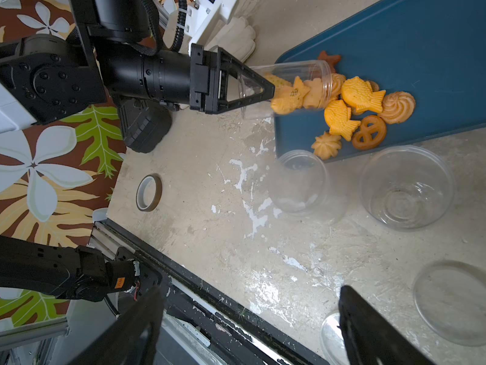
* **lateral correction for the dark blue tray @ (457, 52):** Right: 10 inches.
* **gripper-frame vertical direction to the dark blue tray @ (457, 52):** Up.
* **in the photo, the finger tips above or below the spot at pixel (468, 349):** Above.
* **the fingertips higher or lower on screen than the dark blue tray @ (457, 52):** Lower.
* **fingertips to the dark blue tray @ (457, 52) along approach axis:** 9 inches.
